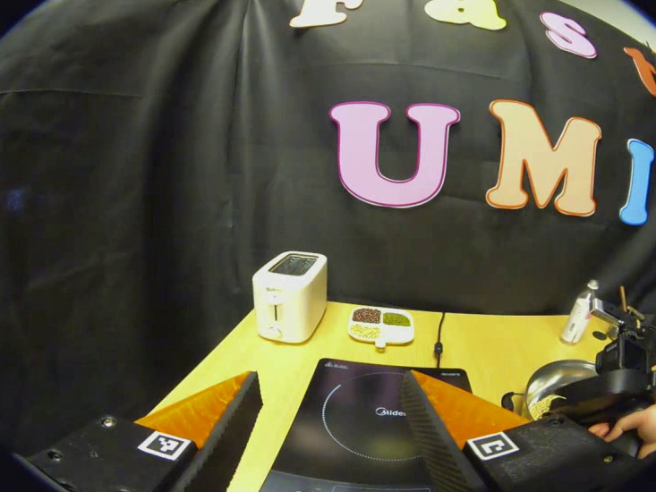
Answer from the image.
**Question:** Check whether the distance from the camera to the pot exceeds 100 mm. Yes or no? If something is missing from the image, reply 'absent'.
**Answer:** yes

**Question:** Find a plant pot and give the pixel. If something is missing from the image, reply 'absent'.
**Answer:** absent

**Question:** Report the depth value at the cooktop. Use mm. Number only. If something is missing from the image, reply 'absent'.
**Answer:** 313

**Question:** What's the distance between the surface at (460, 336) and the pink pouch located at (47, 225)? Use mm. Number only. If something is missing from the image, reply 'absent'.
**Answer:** absent

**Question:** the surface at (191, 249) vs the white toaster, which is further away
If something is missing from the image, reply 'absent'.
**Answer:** surface at (191, 249)

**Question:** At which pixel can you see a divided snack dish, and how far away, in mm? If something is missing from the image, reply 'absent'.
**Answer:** (381, 326), 657 mm

